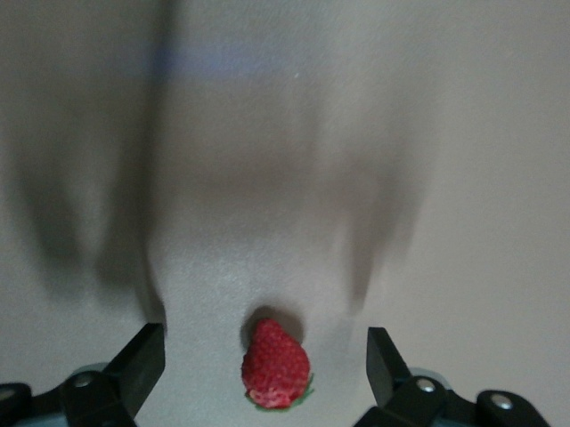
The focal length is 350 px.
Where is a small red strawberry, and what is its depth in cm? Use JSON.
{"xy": [276, 366], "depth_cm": 13.7}
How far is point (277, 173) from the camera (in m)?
0.130
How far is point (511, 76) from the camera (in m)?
0.130
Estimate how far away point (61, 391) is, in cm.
10.2
